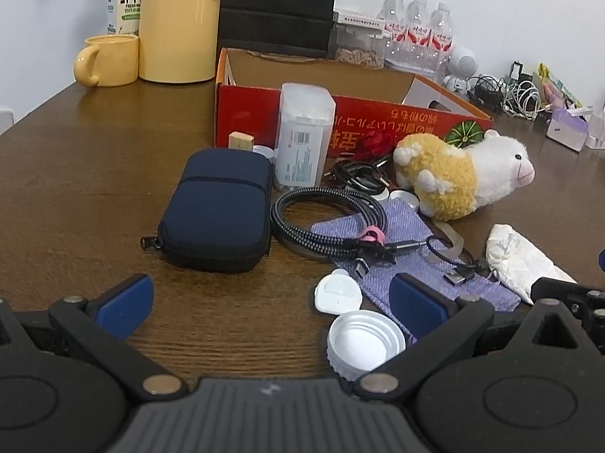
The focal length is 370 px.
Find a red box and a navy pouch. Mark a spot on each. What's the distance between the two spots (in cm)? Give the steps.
Red box: pixel (354, 102), depth ≈ 36.3 cm
Navy pouch: pixel (217, 216), depth ≈ 24.0 cm
Difference across the image ≈ 15.7 cm
Depth difference = 36.3 - 24.0 = 12.3 cm
Total distance = √(difference across the image² + depth difference²) = √(15.7² + 12.3²) = 19.9 cm
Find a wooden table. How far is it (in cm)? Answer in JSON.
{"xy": [41, 201], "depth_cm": 26.8}
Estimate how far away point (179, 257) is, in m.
0.22
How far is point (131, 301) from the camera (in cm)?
11.6
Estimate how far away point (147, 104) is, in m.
0.49
